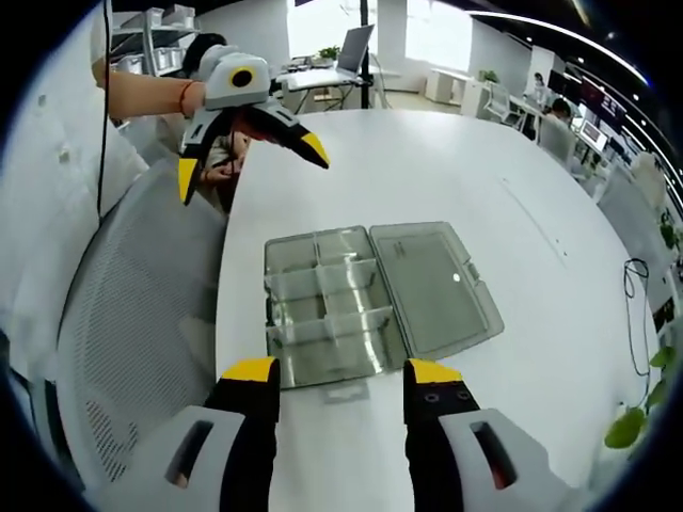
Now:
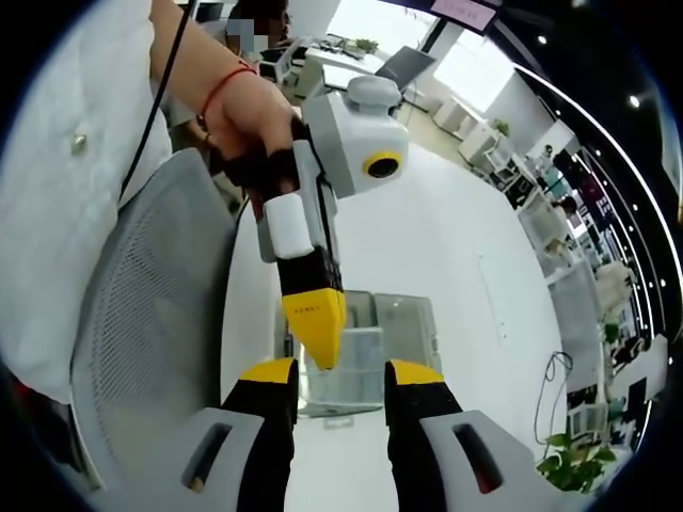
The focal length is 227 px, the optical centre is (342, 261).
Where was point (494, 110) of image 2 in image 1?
[475, 64]
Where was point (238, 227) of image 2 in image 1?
[228, 221]
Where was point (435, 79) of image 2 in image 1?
[409, 59]
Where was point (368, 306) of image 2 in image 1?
[366, 245]
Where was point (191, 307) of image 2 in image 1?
[185, 296]
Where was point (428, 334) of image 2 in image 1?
[460, 261]
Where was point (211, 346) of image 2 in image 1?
[210, 333]
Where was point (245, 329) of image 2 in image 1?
[238, 306]
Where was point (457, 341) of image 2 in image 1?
[507, 269]
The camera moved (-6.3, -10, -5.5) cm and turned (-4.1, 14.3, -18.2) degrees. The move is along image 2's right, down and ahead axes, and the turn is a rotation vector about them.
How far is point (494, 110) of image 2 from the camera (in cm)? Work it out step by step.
Match in image 1: (475, 64)
Lens distortion: too large to triangulate
Depth by eye: about 336.2 cm
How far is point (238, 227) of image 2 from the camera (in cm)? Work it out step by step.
Match in image 1: (228, 221)
Lens distortion: too large to triangulate
Depth by eye: about 33.0 cm
